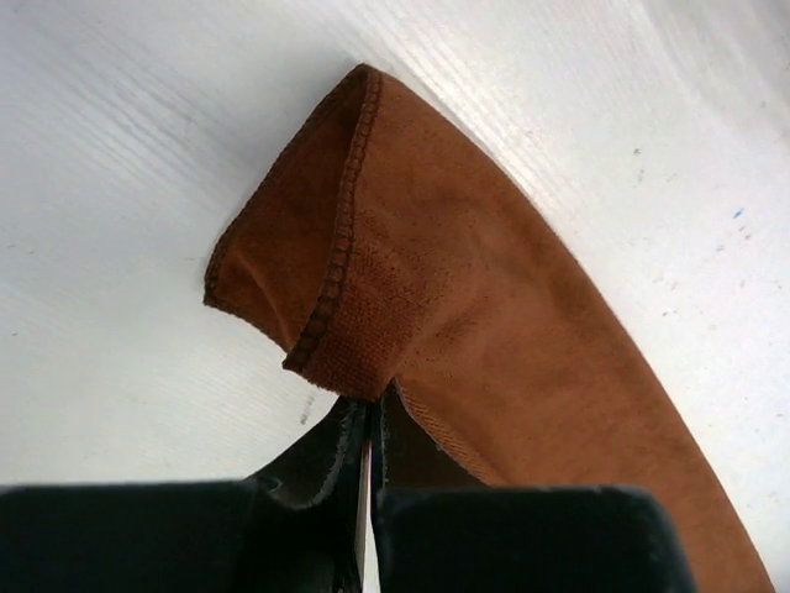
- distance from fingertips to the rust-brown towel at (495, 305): 0.101 m.
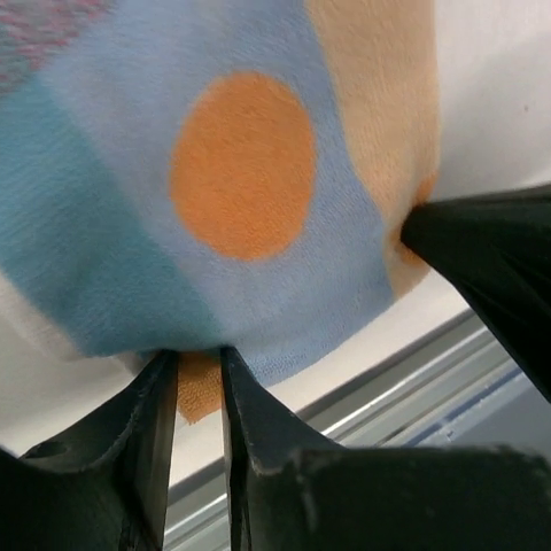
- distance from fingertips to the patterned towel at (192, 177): 0.061 m.
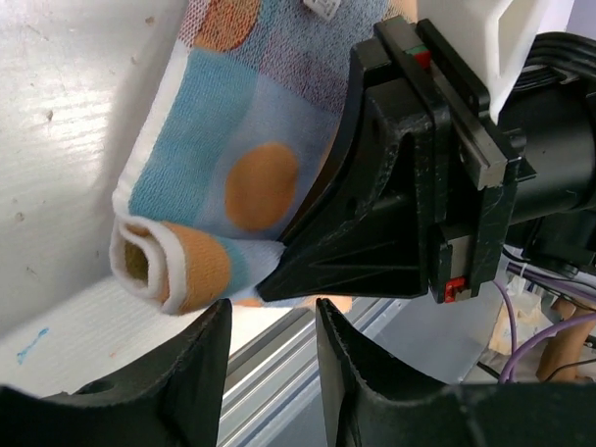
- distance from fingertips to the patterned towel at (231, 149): 0.074 m.
